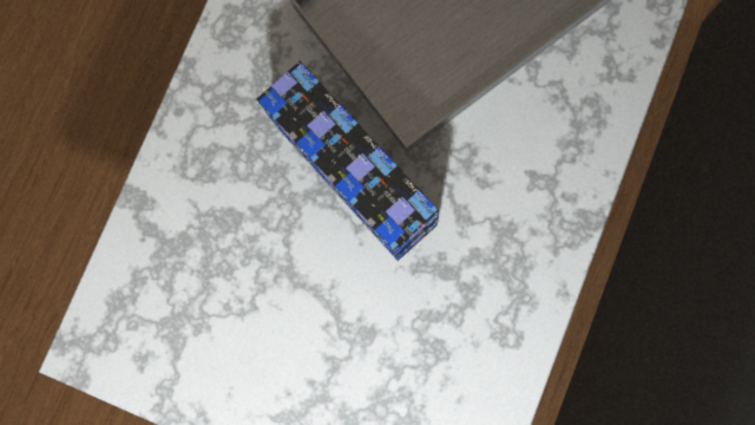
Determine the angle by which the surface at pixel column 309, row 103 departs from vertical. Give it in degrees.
90 deg
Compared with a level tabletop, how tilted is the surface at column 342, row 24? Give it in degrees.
0 deg
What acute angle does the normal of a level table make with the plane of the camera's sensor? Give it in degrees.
81 deg
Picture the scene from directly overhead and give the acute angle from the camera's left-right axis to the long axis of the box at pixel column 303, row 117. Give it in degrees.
48 deg
